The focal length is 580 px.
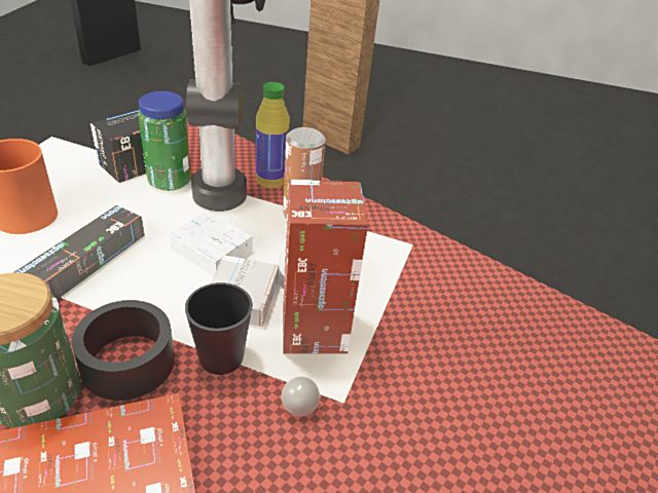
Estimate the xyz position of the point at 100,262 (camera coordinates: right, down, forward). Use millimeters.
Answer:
(-290, 20, 740)

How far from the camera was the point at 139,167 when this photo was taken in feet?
2.96

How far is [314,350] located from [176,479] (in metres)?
0.20

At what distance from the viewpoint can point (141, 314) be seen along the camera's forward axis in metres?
0.64

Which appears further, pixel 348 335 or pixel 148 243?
pixel 148 243

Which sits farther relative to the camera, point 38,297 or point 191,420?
point 191,420

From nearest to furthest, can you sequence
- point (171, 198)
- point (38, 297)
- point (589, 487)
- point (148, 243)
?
point (38, 297), point (589, 487), point (148, 243), point (171, 198)

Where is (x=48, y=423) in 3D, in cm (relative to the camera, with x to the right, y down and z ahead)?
(-26.8, 16.9, 55.7)

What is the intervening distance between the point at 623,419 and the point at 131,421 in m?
0.52

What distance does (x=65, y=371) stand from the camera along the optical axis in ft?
1.82

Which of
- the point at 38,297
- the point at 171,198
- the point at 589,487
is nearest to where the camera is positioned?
the point at 38,297

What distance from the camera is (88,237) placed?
2.415 feet

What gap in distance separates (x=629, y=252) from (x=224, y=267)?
188.9 cm

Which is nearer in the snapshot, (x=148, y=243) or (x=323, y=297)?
(x=323, y=297)

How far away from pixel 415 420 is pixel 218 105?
1.508 feet

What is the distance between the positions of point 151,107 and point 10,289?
366 millimetres

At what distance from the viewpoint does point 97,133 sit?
2.863 ft

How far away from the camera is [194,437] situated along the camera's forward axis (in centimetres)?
57.5

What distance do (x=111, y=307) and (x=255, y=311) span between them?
157mm

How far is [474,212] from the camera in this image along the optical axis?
2.26 meters

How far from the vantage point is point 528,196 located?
2.38m

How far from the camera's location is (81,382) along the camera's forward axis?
0.61m

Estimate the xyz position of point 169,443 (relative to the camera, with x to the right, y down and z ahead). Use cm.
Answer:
(-15.1, 18.6, 55.2)
